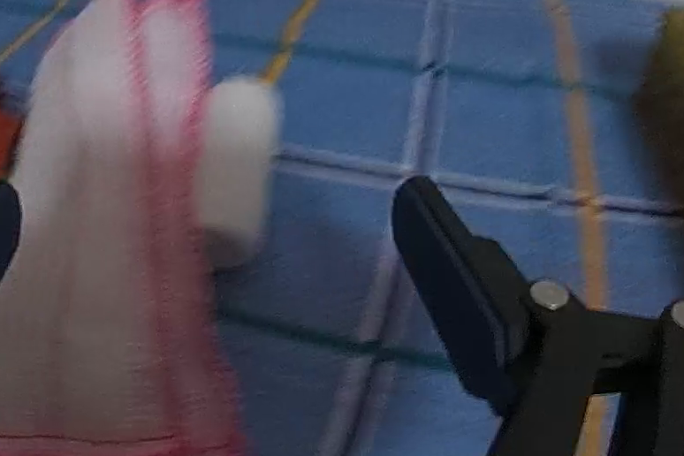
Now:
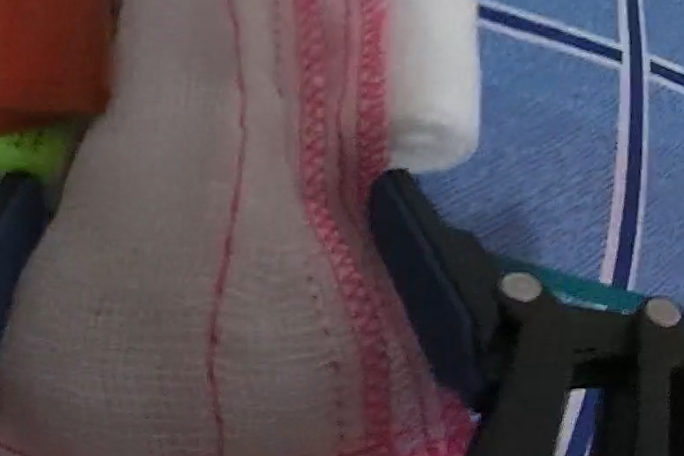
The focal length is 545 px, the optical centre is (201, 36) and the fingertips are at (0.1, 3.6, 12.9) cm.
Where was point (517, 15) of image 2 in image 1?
[316, 155]
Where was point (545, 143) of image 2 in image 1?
[323, 244]
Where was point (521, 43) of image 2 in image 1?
[314, 175]
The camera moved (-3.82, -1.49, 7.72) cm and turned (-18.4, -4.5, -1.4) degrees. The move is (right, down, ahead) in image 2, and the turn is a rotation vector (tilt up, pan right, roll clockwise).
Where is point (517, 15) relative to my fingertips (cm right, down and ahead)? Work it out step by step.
In image 1: (316, 155)
Lens distortion: too large to triangulate
Depth ≈ 16.5 cm
Right of the camera ≈ 10.9 cm
Down from the camera ≈ -0.7 cm
From the fingertips = (right, down, depth) - fingertips = (10.9, -0.7, 16.5) - (0.1, 3.6, 12.9) = (10.8, -4.3, 3.6) cm
Would closing now pinch that exact spot? no
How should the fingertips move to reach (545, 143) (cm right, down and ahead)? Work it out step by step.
In image 1: (323, 244)
Lens distortion: too large to triangulate
Depth ≈ 13.5 cm
Right of the camera ≈ 10.2 cm
Down from the camera ≈ 3.2 cm
From the fingertips = (right, down, depth) - fingertips = (10.2, 3.2, 13.5) - (0.1, 3.6, 12.9) = (10.1, -0.4, 0.6) cm
Would closing now pinch that exact spot? no
